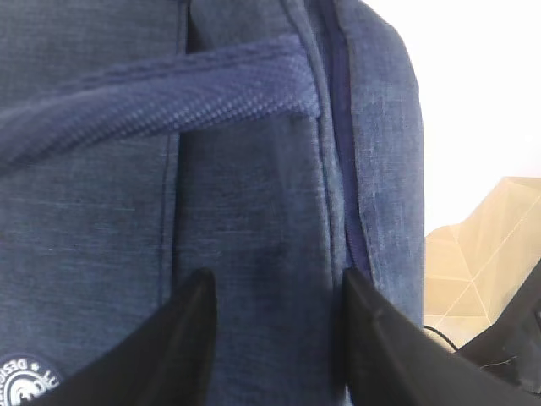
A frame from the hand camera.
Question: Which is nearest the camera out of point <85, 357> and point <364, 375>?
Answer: point <364, 375>

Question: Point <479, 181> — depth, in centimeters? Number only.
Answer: 48.1

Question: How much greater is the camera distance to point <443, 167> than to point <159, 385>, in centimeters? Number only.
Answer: 37.7

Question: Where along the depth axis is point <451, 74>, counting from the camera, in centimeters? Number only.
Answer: 43.6

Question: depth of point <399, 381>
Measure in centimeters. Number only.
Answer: 6.9

